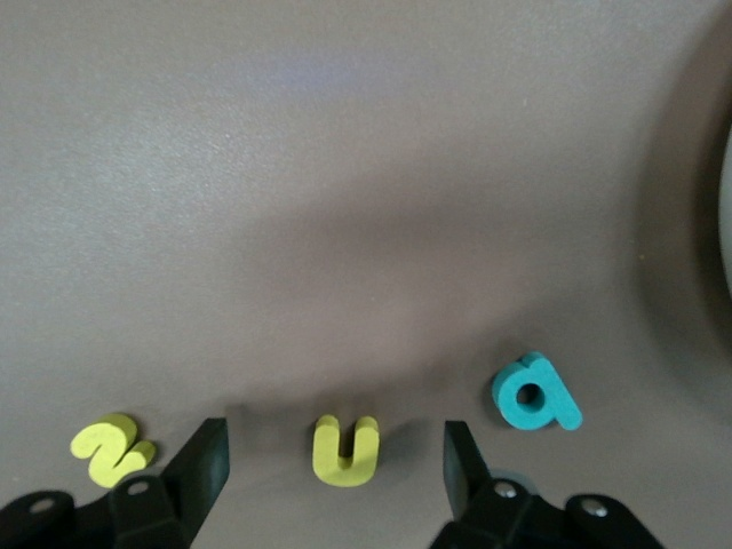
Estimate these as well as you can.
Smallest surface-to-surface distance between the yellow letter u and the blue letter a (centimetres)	4.2
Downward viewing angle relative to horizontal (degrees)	81
